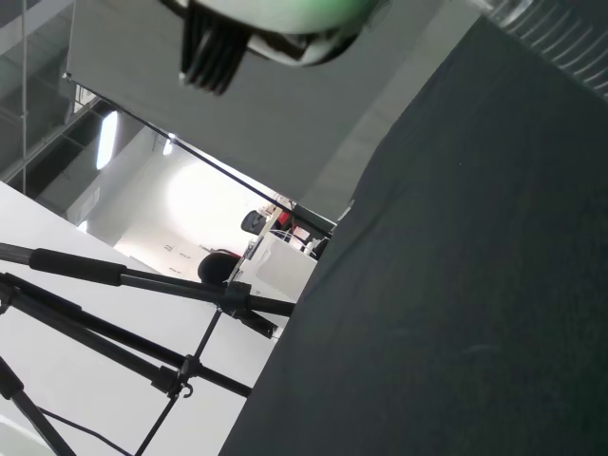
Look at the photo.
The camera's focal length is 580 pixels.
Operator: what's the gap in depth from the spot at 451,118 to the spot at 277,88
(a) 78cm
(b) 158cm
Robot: (b)
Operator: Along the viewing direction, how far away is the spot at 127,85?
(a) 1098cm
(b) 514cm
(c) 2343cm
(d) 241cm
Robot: (d)
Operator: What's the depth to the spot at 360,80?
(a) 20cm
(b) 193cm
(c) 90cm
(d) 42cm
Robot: (b)
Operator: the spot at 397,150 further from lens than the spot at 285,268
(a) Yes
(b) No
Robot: (b)
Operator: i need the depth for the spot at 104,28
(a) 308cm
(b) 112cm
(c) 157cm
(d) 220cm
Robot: (d)
